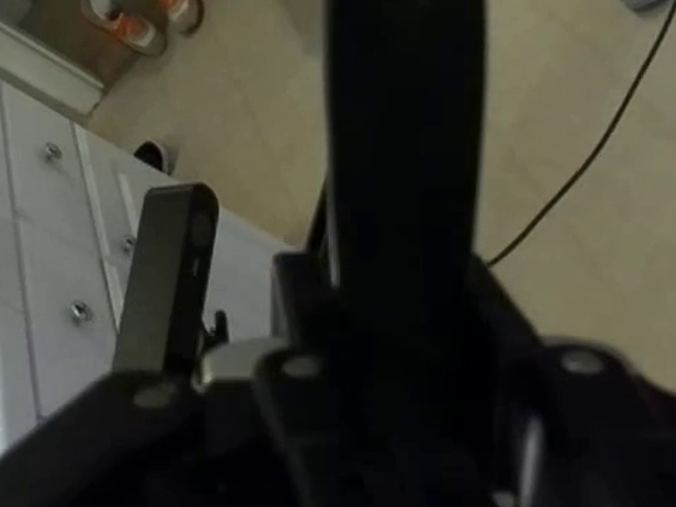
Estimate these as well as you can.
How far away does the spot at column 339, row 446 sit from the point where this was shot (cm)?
About 10.5cm from the camera.

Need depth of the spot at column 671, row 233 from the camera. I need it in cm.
Roughly 172.6cm from the viewpoint.

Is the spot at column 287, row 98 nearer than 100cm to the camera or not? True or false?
false

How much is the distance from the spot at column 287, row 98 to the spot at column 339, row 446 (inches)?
About 97.3in, straight-line.

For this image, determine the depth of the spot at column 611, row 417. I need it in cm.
The depth is 11.8cm.

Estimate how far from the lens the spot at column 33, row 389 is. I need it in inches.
42.1in or so.

